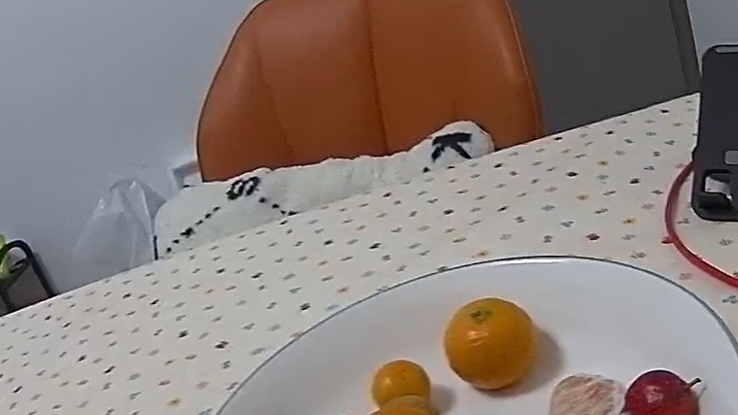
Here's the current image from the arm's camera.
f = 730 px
Any idea how far the orange seen at 489,339 is from the white plate seen at 608,318 (cm)? Reply in plain English. Somewhere around 5.0 cm.
Measure the width of the orange seen at 489,339 from the image. I need it in cm. Reply in plain English. About 3.7 cm.
Which one is farther, camera-wise: the small red fruit seen at 661,405 or the white plate? Reply in plain English. My answer is the white plate.
